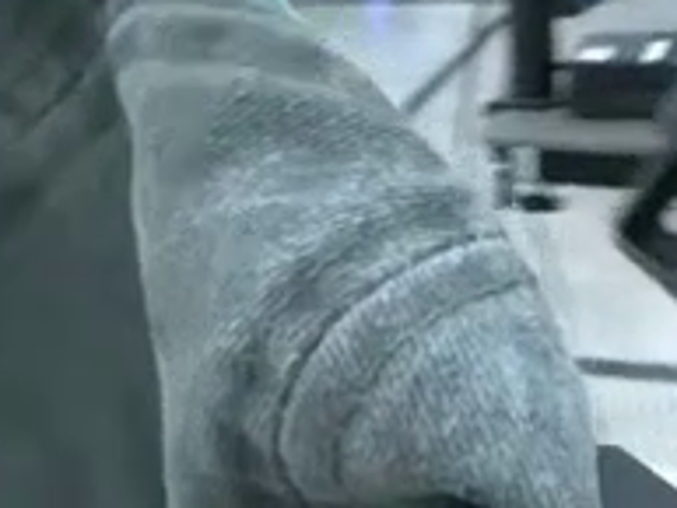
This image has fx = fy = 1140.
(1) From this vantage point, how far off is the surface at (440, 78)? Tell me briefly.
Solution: The surface at (440, 78) is at a depth of 485.9 cm.
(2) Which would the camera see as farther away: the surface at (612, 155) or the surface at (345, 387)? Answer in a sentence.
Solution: In terms of distance to the camera, between the surface at (612, 155) and the surface at (345, 387) the larger belongs to the surface at (612, 155).
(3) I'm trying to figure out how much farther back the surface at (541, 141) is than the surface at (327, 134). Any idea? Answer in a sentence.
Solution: The front-to-back separation from the surface at (327, 134) back to the surface at (541, 141) is 94.2 cm.
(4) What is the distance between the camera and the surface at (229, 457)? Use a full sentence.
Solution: The distance between the camera and the surface at (229, 457) comes out to 10.2 cm.
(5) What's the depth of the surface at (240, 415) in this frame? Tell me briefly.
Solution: The camera depth at the surface at (240, 415) is 10.1 cm.
